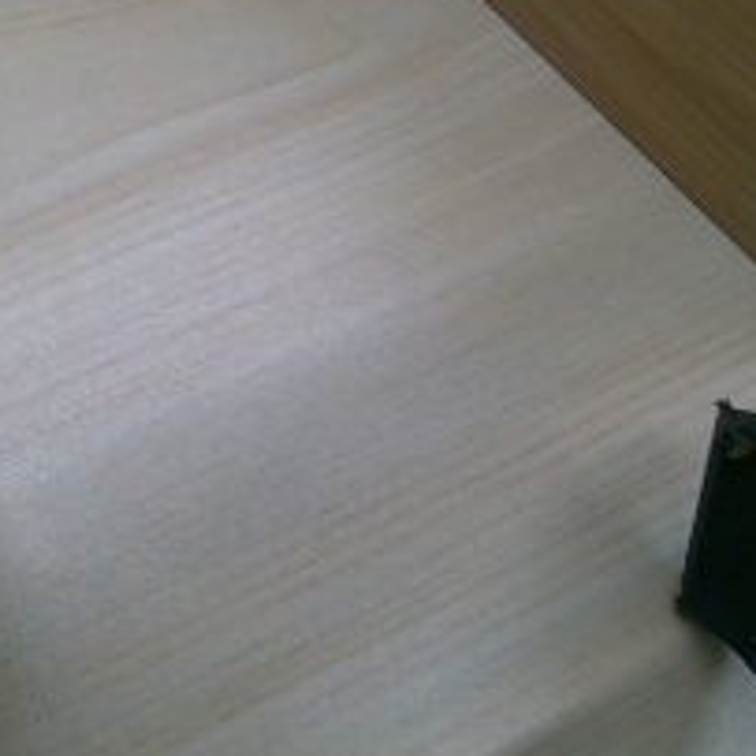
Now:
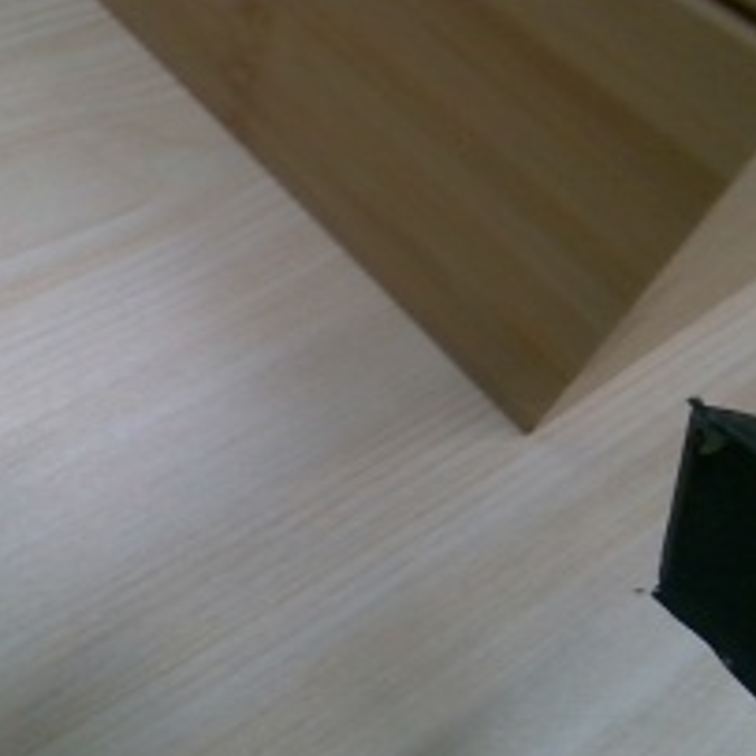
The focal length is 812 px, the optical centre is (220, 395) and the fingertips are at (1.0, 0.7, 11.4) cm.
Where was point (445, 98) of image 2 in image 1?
out of view
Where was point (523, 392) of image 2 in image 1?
out of view
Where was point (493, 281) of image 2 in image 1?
out of view
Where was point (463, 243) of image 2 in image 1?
out of view
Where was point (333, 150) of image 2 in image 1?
out of view
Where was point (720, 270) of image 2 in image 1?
out of view
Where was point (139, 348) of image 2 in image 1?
[351, 227]
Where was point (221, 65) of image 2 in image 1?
out of view
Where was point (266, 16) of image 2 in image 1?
out of view
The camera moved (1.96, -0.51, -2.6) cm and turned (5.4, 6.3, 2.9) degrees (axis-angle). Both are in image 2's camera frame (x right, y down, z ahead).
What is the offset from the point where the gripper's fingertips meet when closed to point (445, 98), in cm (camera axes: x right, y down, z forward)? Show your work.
In image 1: out of view, so can't triangulate
Estimated depth ≈ 12.3 cm
Right of the camera = (x - centre x) · depth / focal length = (445 - 220) · 12.3 / 812 = 3.4 cm
Down from the camera = (y - centre y) · depth / focal length = (98 - 395) · 12.3 / 812 = -4.5 cm
From the fingertips = (right, down, depth) - fingertips = (3.4, -4.5, 12.3) - (1.0, 0.7, 11.4) = (2.4, -5.2, 0.9) cm
Would the fingertips close on that exact spot? no
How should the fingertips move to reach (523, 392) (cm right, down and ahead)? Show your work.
In image 1: out of view, so can't triangulate
Estimated depth ≈ 13.8 cm
Right of the camera = (x - centre x) · depth / focal length = (523 - 220) · 13.8 / 812 = 5.1 cm
Down from the camera = (y - centre y) · depth / focal length = (392 - 395) · 13.8 / 812 = -0.1 cm
From the fingertips = (right, down, depth) - fingertips = (5.1, -0.1, 13.8) - (1.0, 0.7, 11.4) = (4.1, -0.8, 2.4) cm
Would the fingertips close on that exact spot? no
